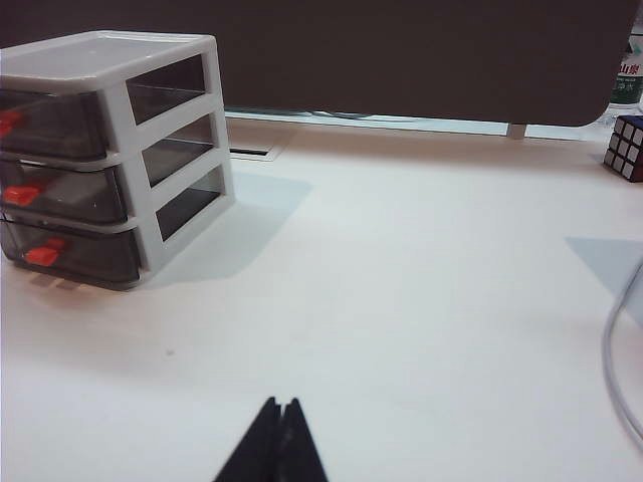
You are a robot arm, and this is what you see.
Question: From this vantage point, how far off is the drawer seen at (111, 161) (cm)? Return JSON.
Answer: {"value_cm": 30.6}

Question: Which lies at the greater depth: the spot at (197, 156) or the spot at (181, 442)? Return JSON.
Answer: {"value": "spot at (197, 156)"}

Question: How far does the camera sit from the spot at (164, 184) (cm)? Return JSON.
Answer: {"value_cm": 36.6}

Question: For the spot at (326, 151) and the spot at (468, 262), how much farther from the camera is the first (cm)? Return JSON.
Answer: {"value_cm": 21.7}

Question: What's the depth of the spot at (513, 275) in this frame (cm)? Return JSON.
Answer: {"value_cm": 37.9}

Question: What's the camera depth reading for the spot at (521, 285) (cm)? Return JSON.
Answer: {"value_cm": 36.7}

